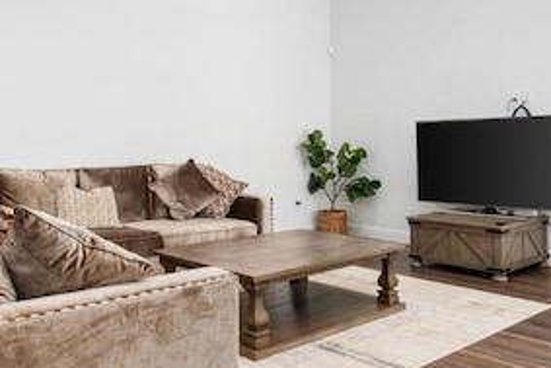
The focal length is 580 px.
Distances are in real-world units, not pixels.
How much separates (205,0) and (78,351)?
465cm

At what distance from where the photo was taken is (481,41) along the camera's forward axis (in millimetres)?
5425

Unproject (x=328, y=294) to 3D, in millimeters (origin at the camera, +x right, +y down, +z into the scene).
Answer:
(349, 757, 3975)

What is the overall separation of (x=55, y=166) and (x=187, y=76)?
1.56m

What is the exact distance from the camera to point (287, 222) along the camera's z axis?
6.46 metres

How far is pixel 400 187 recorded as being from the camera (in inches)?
243

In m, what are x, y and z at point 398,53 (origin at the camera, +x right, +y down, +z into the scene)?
(1.27, -1.36, 6.11)

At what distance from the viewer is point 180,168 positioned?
4.94 meters

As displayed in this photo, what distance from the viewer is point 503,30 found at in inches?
208

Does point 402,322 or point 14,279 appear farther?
point 402,322

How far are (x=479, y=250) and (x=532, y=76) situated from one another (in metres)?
1.65

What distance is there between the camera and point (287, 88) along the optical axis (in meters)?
6.41

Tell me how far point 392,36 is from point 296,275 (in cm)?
390

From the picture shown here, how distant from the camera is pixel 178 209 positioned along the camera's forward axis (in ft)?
15.5

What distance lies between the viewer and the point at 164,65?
17.5 feet

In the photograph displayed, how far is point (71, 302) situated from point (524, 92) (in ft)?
15.3

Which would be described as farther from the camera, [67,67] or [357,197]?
[357,197]

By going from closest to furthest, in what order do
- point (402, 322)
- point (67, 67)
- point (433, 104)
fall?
point (402, 322) → point (67, 67) → point (433, 104)

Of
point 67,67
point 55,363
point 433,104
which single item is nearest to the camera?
point 55,363

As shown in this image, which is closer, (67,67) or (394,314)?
(394,314)

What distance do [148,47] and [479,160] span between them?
312cm

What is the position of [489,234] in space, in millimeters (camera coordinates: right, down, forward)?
(1644, 391, 4563)

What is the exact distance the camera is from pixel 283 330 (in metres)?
3.25
